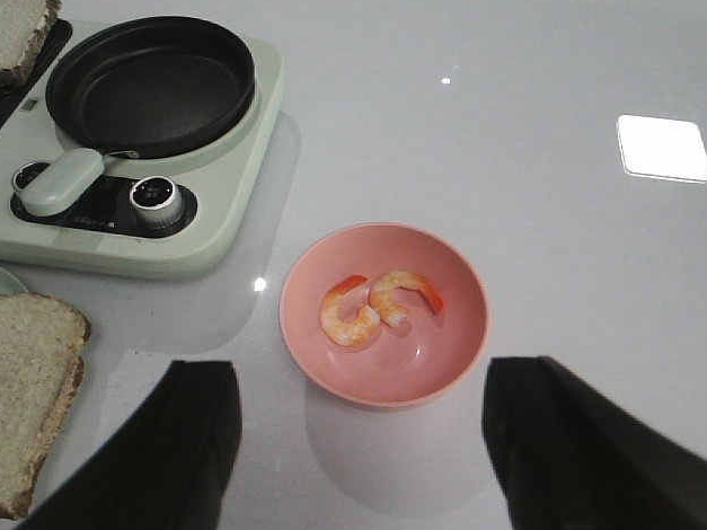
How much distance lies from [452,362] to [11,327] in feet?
0.964

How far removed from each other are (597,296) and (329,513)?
0.254 m

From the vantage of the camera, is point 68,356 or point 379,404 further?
point 68,356

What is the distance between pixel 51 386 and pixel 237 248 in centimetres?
16.5

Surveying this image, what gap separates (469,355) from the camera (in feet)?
1.131

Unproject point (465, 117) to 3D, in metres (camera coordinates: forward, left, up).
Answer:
(0.542, -0.109, 0.144)

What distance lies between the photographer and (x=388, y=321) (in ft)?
1.312

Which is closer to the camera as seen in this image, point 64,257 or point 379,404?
point 379,404

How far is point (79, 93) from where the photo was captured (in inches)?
18.41

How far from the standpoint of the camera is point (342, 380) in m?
0.377

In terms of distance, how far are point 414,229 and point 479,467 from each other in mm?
161

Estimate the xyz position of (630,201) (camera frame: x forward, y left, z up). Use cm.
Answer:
(48.4, -24.0, 5.5)

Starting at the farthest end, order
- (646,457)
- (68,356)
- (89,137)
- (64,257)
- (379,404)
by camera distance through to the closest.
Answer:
(89,137), (64,257), (68,356), (379,404), (646,457)

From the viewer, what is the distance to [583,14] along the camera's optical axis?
2.104ft

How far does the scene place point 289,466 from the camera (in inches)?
14.16

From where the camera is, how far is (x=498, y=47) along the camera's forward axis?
60.5cm

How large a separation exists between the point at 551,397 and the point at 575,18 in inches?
25.72

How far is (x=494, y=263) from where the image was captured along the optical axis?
17.61 inches

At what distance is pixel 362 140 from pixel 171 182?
20.2cm

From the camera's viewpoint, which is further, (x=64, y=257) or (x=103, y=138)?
(x=103, y=138)

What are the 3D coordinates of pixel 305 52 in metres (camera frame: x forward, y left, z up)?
(0.598, 0.053, 0.230)

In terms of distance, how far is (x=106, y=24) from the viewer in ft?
1.723

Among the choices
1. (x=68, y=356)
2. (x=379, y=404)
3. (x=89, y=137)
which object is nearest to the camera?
(x=379, y=404)
